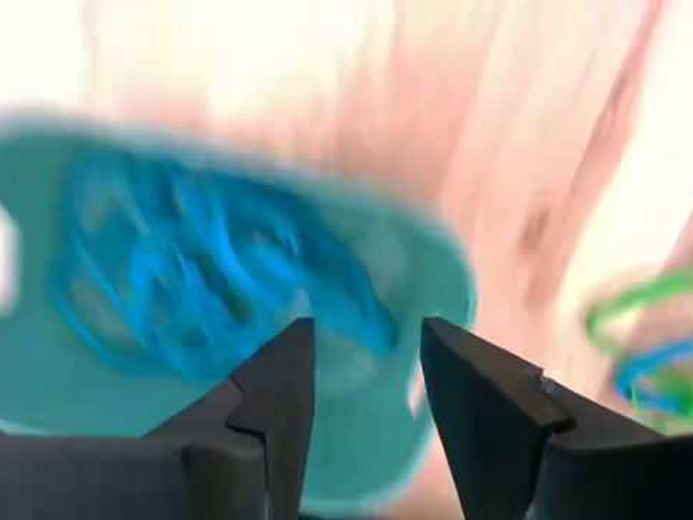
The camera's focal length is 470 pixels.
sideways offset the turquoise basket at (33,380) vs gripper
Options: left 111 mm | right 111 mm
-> left 111 mm
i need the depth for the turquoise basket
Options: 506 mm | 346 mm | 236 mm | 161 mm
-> 161 mm
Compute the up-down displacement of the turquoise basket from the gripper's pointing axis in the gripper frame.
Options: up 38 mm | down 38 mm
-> down 38 mm
